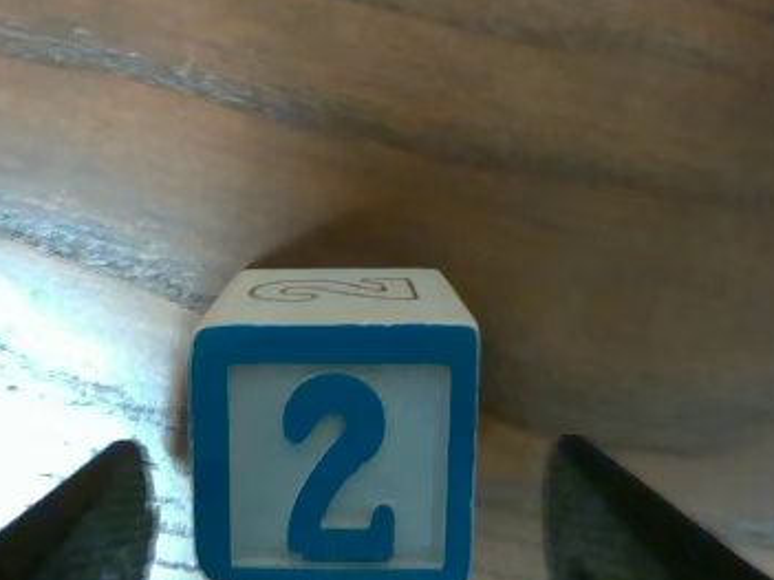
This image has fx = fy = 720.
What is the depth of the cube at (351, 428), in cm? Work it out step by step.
Actual size ≈ 2.9 cm
Opposite edges: (190, 428), (475, 428)
Size in the image = 475 − 190 = 285 px
Distance from the camera = focal length × actual size ÷ size in the image = 720 × 2.9 ÷ 285 = 7.3 cm
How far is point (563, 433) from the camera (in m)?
0.105
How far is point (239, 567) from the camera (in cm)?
7.6
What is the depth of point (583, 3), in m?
0.098
